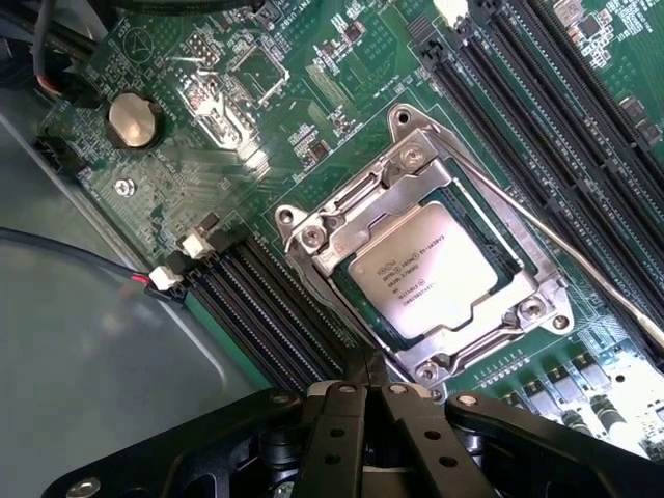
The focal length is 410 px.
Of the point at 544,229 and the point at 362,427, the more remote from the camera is the point at 544,229.
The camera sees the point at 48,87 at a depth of 0.140 m.
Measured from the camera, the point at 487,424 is 0.095 m away.
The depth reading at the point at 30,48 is 0.132 m.
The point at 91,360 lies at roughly 0.133 m from the camera.
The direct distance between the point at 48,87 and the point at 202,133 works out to 0.053 m.
